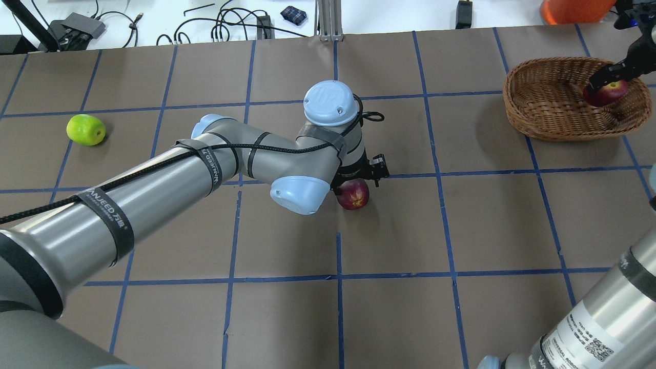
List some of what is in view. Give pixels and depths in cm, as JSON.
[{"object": "black usb hub", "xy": [76, 33], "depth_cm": 122.7}, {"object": "black power adapter", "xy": [464, 9], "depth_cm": 116.8}, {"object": "aluminium frame post", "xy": [328, 20], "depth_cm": 99.9}]
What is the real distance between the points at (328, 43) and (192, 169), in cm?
75.4
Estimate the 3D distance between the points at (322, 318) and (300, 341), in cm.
6.4
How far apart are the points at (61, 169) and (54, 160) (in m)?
0.036
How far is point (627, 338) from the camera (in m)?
0.376
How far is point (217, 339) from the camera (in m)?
0.745
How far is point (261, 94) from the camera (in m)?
0.999
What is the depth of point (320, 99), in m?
0.516
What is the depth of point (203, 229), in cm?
84.9
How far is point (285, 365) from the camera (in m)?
0.719
